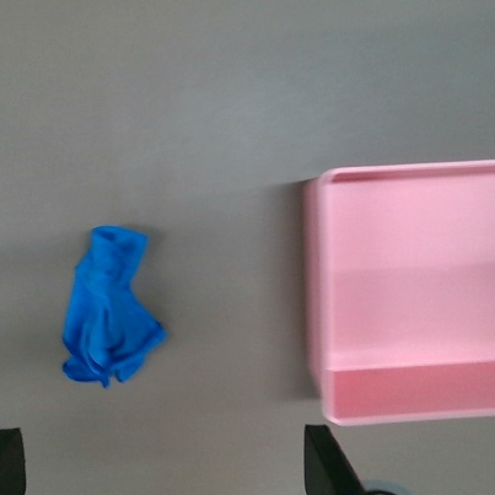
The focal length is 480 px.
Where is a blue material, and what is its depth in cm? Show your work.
Pixel: (109, 337)
Opposite edges: (104, 386), (134, 232)
Size in the image = √((134 − 104)² + (386 − 232)²) = 157 px
True size ≈ 17.0 cm
Distance from the camera = focal length × true size / size in the image = 480 × 17.0 / 157 = 52.0 cm
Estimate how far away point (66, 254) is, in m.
0.512
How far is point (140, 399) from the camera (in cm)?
54.1
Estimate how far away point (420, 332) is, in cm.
52.4
